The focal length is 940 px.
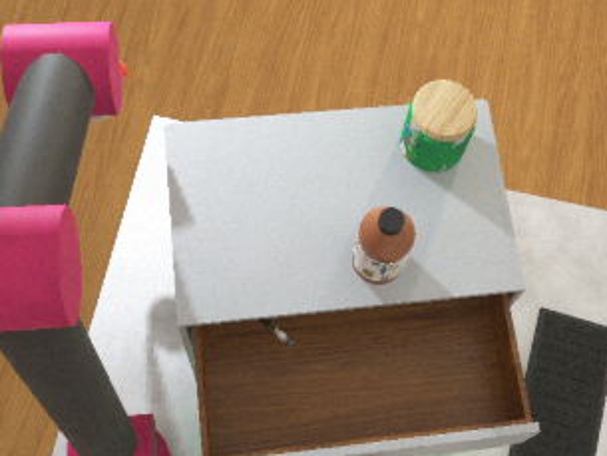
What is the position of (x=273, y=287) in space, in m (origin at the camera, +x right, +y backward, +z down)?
(-0.036, -1.175, 0.074)

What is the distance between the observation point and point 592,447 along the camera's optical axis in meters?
1.43

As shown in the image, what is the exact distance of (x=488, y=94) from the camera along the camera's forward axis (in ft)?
8.93

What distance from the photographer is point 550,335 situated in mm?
1490

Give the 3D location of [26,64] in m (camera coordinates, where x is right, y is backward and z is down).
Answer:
(-0.274, -0.952, -0.162)

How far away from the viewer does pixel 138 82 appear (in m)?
2.69

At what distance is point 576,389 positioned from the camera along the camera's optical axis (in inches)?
57.48

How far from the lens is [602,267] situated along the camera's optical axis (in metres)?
1.55

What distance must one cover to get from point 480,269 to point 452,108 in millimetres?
209

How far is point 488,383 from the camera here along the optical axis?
1247mm

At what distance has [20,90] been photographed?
909mm

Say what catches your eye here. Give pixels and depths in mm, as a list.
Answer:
- jar (438, 126): 1147 mm
- bottle (383, 245): 1081 mm
